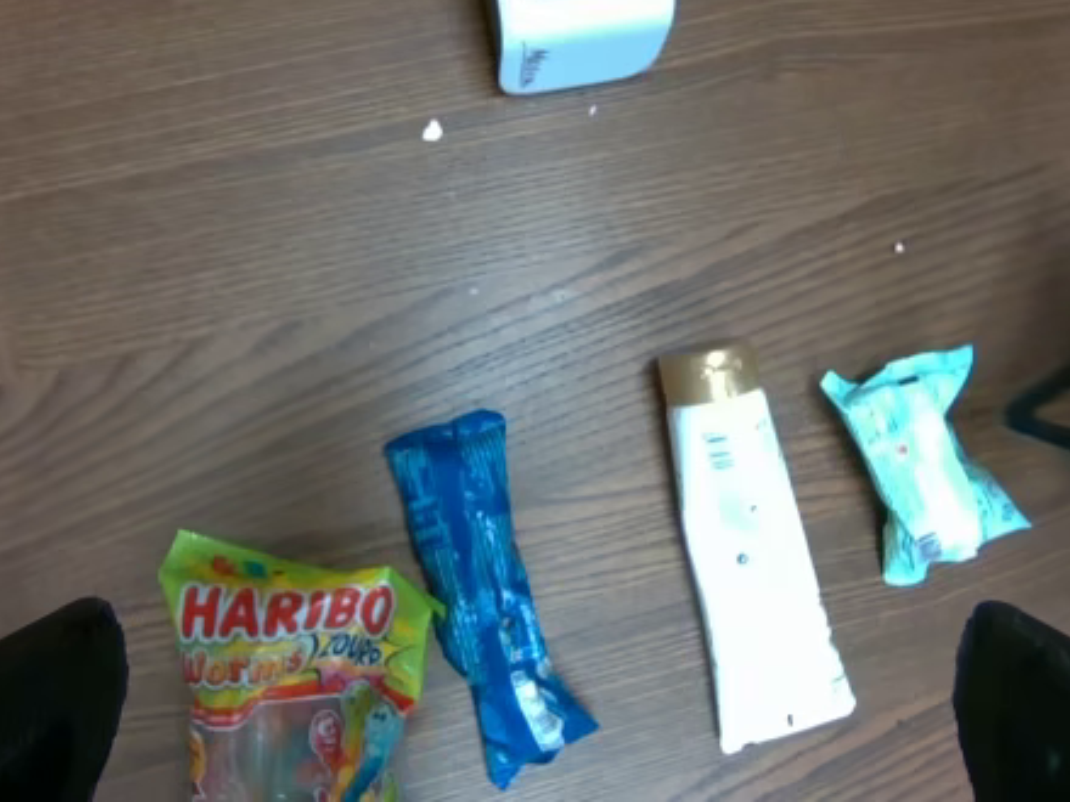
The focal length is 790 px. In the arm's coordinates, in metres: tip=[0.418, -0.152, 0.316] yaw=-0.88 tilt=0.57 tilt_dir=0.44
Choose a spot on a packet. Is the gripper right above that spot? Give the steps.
Packet: pixel (300, 633)
Where the gripper would land: (430, 492)
Error right in the picture ≈ -0.059 m
Error up in the picture ≈ -0.063 m
Picture right, in the arm's axes = (cos(yaw), sin(yaw)) = (cos(-0.88), sin(-0.88)) = (0.637, -0.771)
Picture up, in the arm's axes = (-sin(yaw), cos(yaw)) = (0.771, 0.637)
Move = error right × picture right + error up × picture up = -0.059 × (0.637, -0.771) + (-0.063) × (0.771, 0.637) = (-0.086, 0.005) m
Goal = tip + move = (0.418, -0.152) + (-0.086, 0.005) = (0.332, -0.147) m
Length of the move = √((-0.086)² + 0.005²) = 0.086 m
Lined up (within 0.02 m)? 0.086 ≥ 0.02, so no
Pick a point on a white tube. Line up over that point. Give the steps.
White tube: pixel (781, 684)
Where the gripper would land: (430, 492)
Error right in the picture ≈ 0.185 m
Error up in the picture ≈ -0.101 m
Picture right, in the arm's axes = (cos(yaw), sin(yaw)) = (cos(-0.88), sin(-0.88)) = (0.637, -0.771)
Picture up, in the arm's axes = (-sin(yaw), cos(yaw)) = (0.771, 0.637)
Move = error right × picture right + error up × picture up = 0.185 × (0.637, -0.771) + (-0.101) × (0.771, 0.637) = (0.040, -0.207) m
Goal = tip + move = (0.418, -0.152) + (0.040, -0.207) = (0.458, -0.359) m
Length of the move = √(0.040² + (-0.207)²) = 0.211 m
Lined up before moving (within 0.02 m)? 0.211 ≥ 0.02, so no
